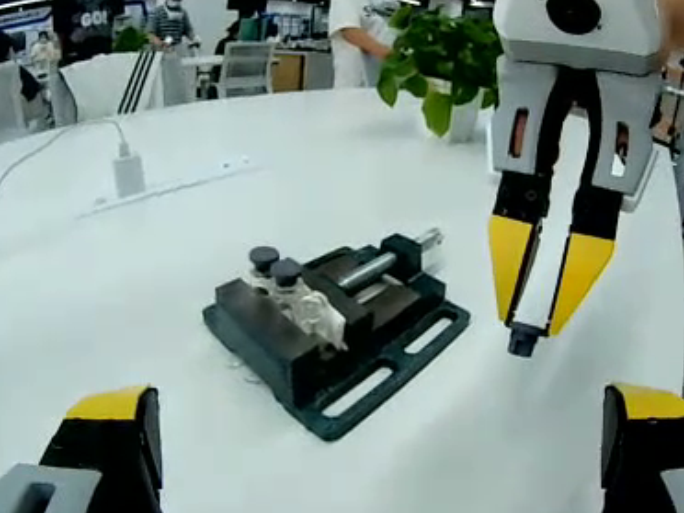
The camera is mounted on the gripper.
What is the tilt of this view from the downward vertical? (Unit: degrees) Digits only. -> 58
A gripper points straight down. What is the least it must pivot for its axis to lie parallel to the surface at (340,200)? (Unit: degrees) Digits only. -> 90
